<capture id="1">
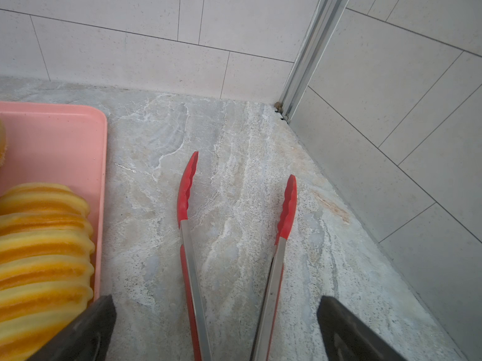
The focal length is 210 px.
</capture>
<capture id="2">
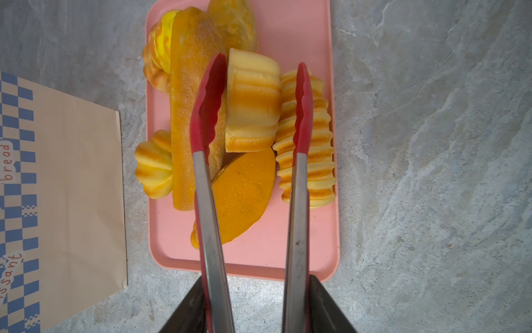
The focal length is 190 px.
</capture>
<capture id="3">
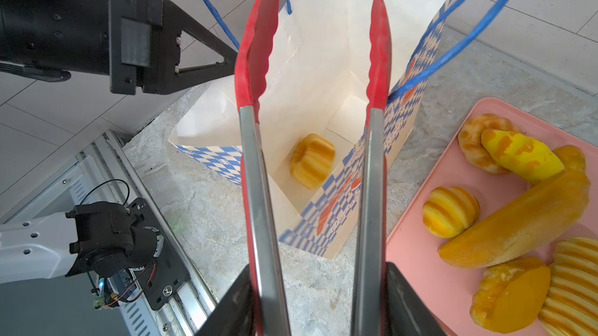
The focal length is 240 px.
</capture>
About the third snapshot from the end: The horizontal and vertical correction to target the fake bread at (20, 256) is 4.4 inches left and 0.0 inches up.
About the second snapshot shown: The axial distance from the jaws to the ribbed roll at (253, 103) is 3.8 inches.
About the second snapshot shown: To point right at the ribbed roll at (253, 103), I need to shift 0.0 inches left and 2.8 inches up.
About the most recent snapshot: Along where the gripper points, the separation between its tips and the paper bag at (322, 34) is 11.1 inches.
